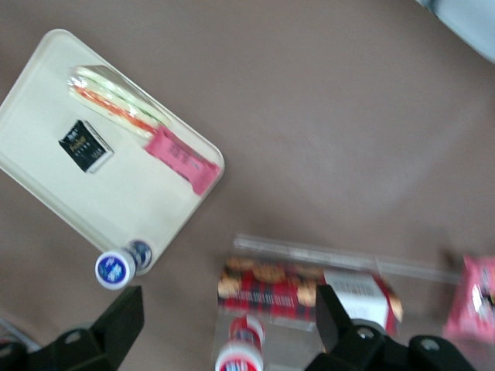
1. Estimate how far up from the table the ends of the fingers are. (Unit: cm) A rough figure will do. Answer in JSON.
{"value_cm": 34}
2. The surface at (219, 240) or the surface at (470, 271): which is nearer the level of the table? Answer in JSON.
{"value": "surface at (219, 240)"}
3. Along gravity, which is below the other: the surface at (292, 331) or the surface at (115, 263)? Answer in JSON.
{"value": "surface at (292, 331)"}
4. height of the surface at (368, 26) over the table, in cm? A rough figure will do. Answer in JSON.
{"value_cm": 0}
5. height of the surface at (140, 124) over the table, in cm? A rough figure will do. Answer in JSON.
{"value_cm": 2}
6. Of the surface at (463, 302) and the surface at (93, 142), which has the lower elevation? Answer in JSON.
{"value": "surface at (93, 142)"}
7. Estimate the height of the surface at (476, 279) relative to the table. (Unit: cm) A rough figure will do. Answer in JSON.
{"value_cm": 6}
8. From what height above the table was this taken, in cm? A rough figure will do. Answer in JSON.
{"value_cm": 49}
